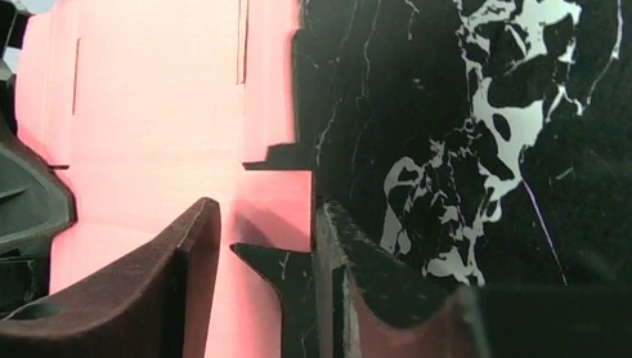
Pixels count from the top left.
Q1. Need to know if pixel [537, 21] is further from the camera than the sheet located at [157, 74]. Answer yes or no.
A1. no

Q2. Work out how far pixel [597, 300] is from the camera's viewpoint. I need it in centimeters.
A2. Pixel [597, 300] sits about 3 centimeters away.

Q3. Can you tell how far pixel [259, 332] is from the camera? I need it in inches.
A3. The depth is 6 inches.

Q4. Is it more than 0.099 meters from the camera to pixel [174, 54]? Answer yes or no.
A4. yes

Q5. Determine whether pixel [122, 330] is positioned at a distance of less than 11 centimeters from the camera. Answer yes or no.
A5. yes

